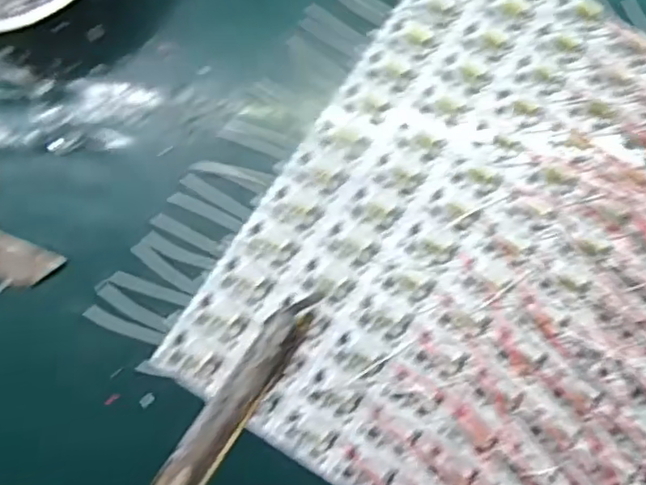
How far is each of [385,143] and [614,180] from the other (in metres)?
0.125

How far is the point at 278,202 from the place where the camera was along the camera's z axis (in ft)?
1.051

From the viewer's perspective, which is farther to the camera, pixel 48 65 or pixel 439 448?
pixel 48 65

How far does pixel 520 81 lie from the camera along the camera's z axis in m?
0.308

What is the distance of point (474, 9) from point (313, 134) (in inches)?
4.52

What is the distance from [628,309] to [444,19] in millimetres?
186

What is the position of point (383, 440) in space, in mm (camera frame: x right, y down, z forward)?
(33, 100, 307)

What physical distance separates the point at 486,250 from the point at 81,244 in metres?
0.208

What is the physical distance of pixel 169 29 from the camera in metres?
0.336

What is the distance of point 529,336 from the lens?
11.67 inches

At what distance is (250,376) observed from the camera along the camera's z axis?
23.4cm

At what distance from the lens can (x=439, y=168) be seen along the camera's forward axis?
1.014ft

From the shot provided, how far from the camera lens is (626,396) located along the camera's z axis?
0.290 meters

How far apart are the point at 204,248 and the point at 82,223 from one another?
2.47 inches

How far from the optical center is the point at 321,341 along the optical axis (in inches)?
12.39

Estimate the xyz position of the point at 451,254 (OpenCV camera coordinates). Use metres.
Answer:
(0.069, 0.006, 0.307)

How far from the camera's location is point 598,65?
0.989 ft

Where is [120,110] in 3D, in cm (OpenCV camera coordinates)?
(-10.5, -7.2, 33.3)

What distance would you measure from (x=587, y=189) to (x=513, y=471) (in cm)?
15.1

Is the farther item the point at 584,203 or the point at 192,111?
the point at 192,111
